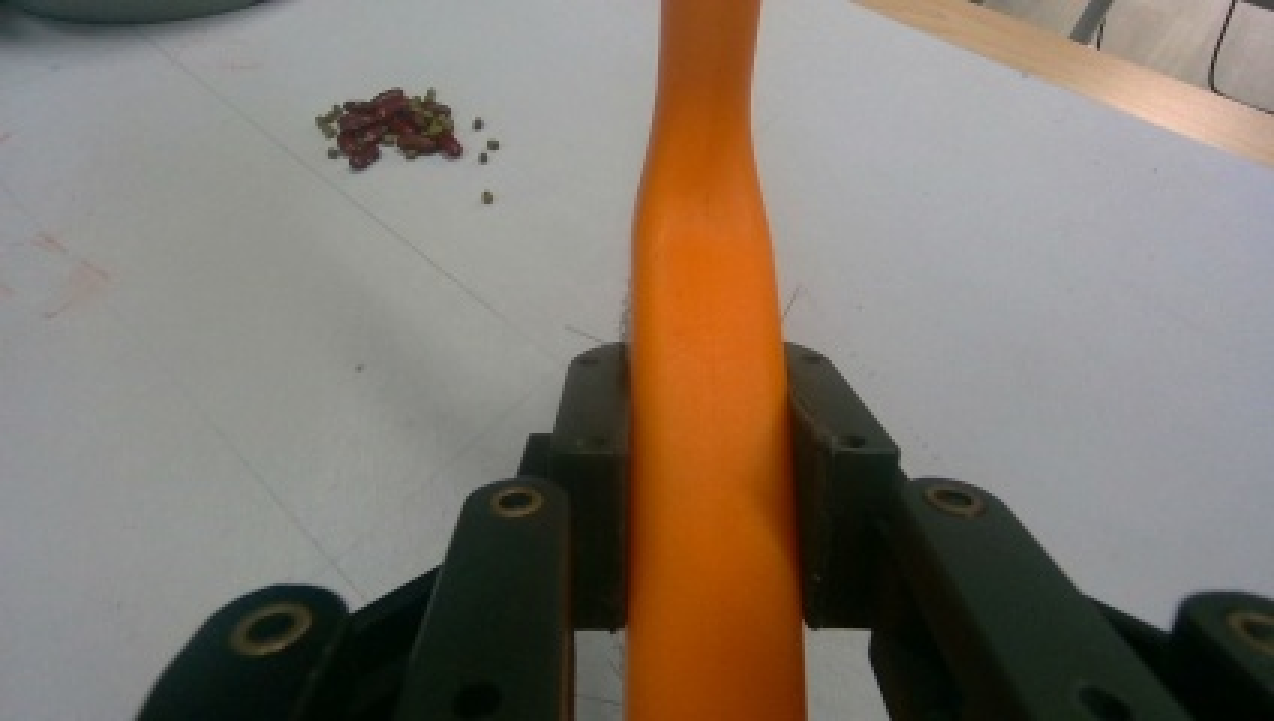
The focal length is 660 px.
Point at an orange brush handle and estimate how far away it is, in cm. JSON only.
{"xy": [713, 596], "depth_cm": 7.8}
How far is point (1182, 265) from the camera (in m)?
0.27
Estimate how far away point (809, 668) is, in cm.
17.4
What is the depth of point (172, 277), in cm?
24.2
